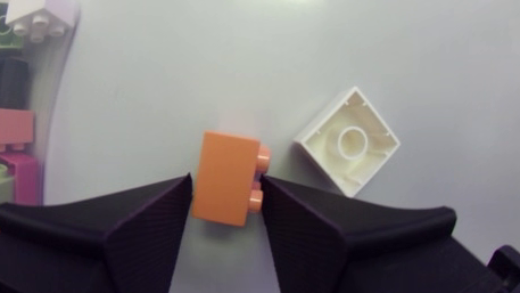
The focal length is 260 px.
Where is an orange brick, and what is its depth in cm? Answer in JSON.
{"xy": [227, 178], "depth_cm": 9.2}
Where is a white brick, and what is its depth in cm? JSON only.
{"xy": [347, 140], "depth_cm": 9.5}
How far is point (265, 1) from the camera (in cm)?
11.9
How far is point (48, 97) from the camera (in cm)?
12.3
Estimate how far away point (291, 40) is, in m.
0.117
